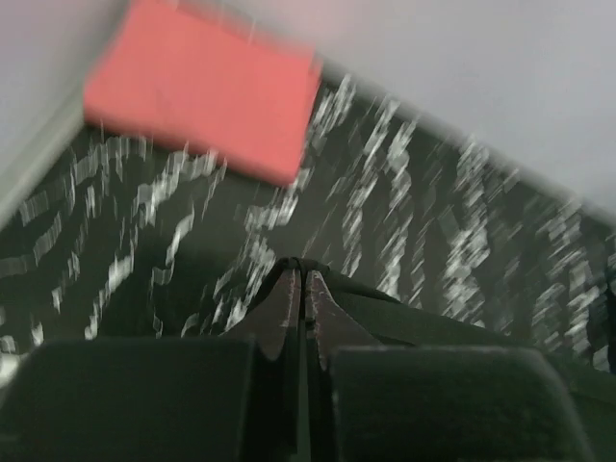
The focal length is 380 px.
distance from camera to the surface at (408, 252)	50cm
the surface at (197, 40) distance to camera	49cm
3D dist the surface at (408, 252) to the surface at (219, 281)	25cm
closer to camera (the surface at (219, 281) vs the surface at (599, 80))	The surface at (219, 281)
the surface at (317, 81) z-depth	56cm
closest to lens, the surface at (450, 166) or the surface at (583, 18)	The surface at (583, 18)
